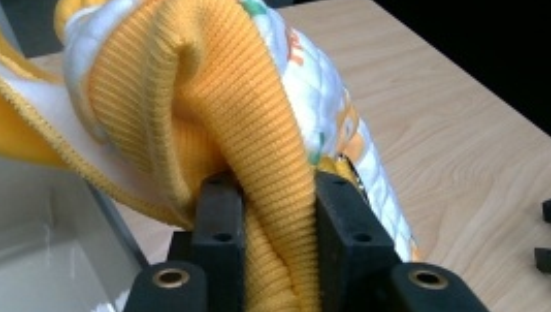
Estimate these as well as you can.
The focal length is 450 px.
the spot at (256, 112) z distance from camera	0.09 m
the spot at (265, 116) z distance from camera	0.09 m
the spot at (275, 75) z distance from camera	0.09 m
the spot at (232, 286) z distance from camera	0.08 m
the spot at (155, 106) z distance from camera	0.09 m
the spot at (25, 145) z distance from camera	0.13 m
